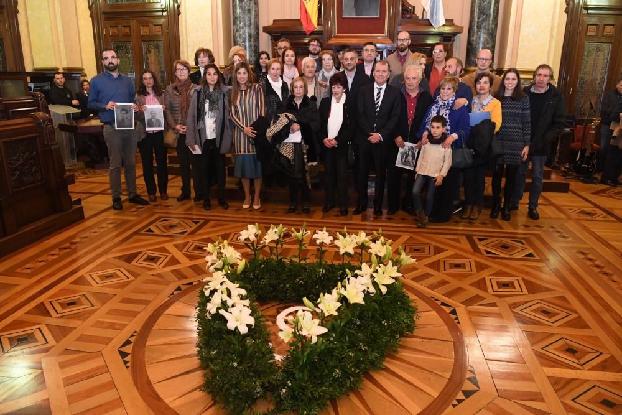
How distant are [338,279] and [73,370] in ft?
5.36

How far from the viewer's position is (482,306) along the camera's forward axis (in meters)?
3.16

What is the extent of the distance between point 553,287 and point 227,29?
7.48 meters

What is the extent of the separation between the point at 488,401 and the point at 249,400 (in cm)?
115

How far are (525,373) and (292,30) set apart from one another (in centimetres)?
713

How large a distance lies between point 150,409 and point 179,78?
3.94 metres

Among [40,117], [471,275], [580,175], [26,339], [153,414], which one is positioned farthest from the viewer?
[580,175]

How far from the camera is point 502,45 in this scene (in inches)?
324

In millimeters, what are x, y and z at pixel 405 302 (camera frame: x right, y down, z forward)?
(587, 585, 2850)

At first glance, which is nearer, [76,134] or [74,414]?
[74,414]

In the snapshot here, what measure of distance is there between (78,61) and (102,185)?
168 inches

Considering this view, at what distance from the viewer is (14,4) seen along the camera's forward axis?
8.67m

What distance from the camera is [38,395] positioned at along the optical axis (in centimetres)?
227

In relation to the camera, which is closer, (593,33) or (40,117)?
(40,117)

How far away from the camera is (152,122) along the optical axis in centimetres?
519

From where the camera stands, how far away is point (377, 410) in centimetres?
215

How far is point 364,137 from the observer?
4.84 metres

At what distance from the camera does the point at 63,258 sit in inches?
156

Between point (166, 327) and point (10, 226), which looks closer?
point (166, 327)

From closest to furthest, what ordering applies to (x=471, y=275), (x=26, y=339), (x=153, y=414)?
(x=153, y=414) → (x=26, y=339) → (x=471, y=275)

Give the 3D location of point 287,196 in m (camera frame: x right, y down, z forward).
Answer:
(-0.29, -0.14, 5.62)

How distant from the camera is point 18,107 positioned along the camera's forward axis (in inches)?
188

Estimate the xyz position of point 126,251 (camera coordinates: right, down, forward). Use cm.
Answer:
(-165, 39, 412)
